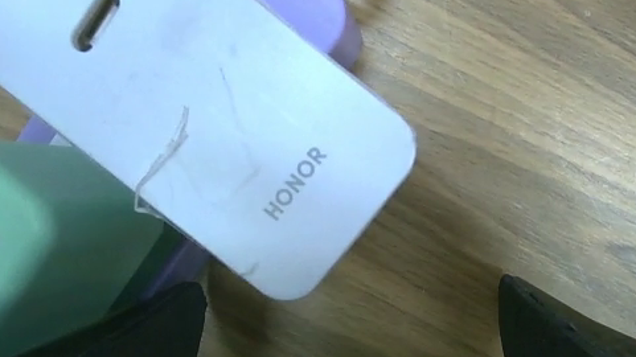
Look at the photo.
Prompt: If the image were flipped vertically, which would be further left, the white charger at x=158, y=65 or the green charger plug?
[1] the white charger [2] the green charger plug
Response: 2

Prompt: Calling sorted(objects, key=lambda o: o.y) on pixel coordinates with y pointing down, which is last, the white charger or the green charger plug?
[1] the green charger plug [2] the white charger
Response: 1

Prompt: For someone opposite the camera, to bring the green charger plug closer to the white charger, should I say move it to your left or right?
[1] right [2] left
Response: 2

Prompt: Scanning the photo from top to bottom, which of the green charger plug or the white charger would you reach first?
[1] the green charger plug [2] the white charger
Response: 2

